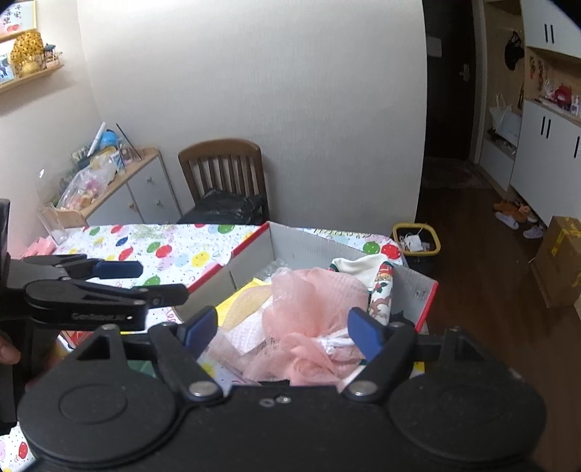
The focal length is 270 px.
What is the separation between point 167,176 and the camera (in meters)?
1.309

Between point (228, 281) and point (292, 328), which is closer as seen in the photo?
point (292, 328)

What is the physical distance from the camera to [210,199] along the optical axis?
124.1 centimetres

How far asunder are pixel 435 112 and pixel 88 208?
2849 millimetres

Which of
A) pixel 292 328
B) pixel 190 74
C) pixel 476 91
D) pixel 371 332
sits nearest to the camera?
pixel 371 332

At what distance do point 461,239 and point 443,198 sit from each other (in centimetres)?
54.6

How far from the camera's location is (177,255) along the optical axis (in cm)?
57.4

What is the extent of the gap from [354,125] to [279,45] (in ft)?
1.509

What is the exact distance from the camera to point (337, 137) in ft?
3.551

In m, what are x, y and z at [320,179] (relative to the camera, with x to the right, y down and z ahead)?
(0.165, -0.317, 1.229)

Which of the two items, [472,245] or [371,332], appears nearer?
[371,332]

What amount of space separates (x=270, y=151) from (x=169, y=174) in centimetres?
57.3

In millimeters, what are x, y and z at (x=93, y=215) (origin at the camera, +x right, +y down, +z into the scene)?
(-719, -123, 824)

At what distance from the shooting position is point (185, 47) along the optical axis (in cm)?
87.8

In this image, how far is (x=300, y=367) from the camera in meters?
0.211

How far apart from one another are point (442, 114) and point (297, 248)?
8.748 feet

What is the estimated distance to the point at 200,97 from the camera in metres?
1.036

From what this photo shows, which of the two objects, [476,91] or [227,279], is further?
[476,91]

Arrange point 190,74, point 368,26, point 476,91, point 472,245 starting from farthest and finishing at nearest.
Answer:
point 476,91 → point 472,245 → point 190,74 → point 368,26

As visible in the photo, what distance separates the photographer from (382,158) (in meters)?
1.108

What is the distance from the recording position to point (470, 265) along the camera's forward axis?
4.470 feet

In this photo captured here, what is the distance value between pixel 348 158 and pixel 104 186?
105.9 cm

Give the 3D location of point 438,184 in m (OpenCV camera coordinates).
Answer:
(1.361, -0.558, 2.077)
